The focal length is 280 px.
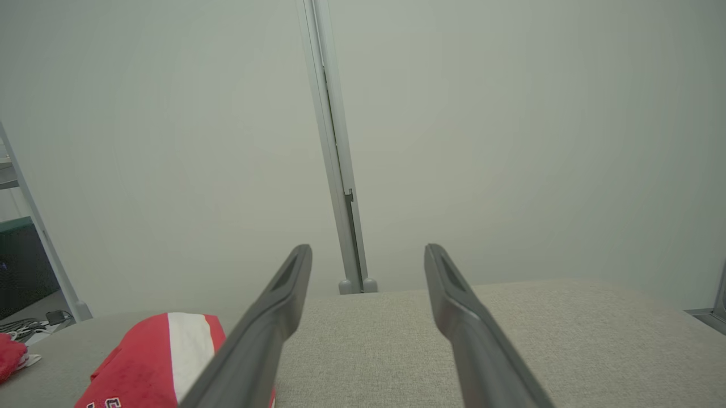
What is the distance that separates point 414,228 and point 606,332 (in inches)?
18.36

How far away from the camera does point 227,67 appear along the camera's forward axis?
668mm

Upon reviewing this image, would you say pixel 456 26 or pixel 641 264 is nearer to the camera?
pixel 456 26

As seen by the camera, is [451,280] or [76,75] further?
[76,75]

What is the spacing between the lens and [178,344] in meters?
0.228

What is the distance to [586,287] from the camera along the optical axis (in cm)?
42.2

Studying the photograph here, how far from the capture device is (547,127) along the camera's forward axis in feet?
2.072

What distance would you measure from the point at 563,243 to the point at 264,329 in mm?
830

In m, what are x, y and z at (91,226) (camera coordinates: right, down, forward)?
(-0.840, -0.002, 0.835)

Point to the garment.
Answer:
(164,362)

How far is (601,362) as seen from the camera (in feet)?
0.885

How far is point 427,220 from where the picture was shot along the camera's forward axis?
729 millimetres

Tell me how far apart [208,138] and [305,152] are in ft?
0.857

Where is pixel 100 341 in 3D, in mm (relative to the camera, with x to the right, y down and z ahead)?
(-427, 186, 436)

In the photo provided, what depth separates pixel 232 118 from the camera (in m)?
0.702

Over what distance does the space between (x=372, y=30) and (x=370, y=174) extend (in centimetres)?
32.0

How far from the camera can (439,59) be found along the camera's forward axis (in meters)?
0.618

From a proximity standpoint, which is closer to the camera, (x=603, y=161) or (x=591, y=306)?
(x=591, y=306)
